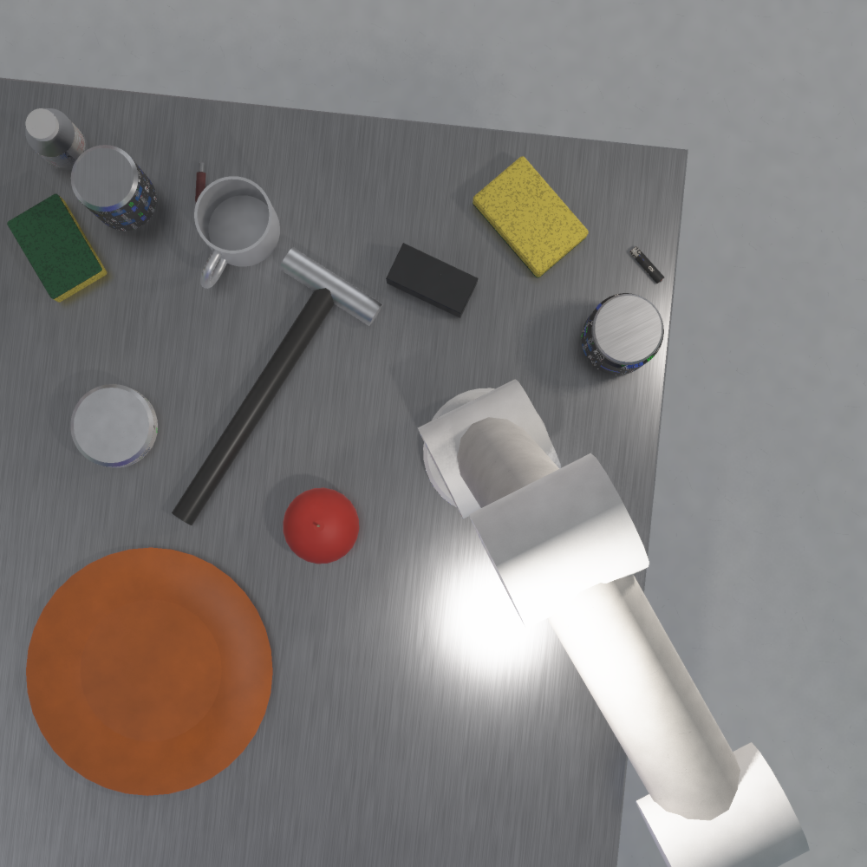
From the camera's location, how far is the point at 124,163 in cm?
169.2

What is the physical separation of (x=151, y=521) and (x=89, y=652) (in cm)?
14.8

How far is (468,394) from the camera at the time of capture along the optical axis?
1.770 meters

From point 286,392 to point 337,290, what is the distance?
0.393 ft

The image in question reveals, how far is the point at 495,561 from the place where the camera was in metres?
1.307

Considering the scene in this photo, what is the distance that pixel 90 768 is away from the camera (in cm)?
177.2

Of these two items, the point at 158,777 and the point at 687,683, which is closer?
the point at 687,683

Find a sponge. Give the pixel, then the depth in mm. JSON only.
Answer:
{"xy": [530, 217], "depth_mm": 1783}

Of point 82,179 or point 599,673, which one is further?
point 82,179

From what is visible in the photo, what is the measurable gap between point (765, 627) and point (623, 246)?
95.3 centimetres

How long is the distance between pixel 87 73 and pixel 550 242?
110.9cm

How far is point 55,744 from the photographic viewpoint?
1.773m

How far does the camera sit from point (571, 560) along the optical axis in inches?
51.56

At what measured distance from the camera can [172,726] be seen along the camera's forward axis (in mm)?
1783

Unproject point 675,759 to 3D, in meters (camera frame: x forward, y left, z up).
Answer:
(1.371, -0.192, -0.258)

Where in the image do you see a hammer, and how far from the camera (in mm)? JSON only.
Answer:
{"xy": [277, 371], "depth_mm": 1779}

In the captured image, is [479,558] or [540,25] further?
[540,25]

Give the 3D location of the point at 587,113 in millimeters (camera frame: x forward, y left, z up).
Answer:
(2615, -232, 483)

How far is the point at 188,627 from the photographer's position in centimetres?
178.8
